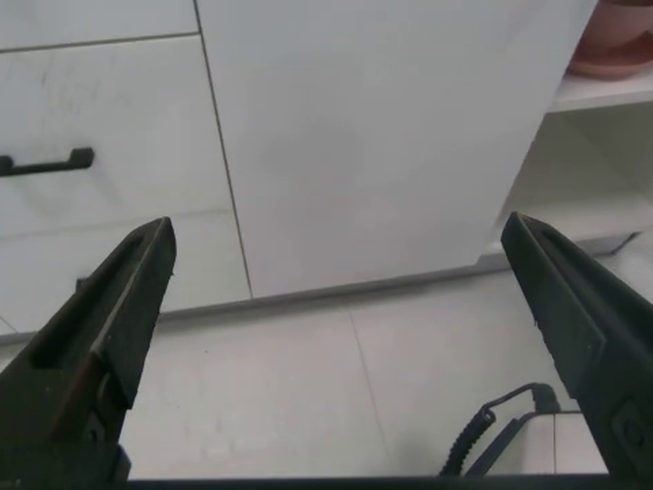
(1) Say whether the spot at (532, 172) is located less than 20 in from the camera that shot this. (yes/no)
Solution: No.
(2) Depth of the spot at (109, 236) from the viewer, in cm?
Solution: About 55 cm.
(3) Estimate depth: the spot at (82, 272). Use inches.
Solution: About 23 in.
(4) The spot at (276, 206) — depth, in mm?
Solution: About 570 mm.
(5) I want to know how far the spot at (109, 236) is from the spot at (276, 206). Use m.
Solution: About 0.21 m.
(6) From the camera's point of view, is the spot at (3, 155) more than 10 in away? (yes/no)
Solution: Yes.
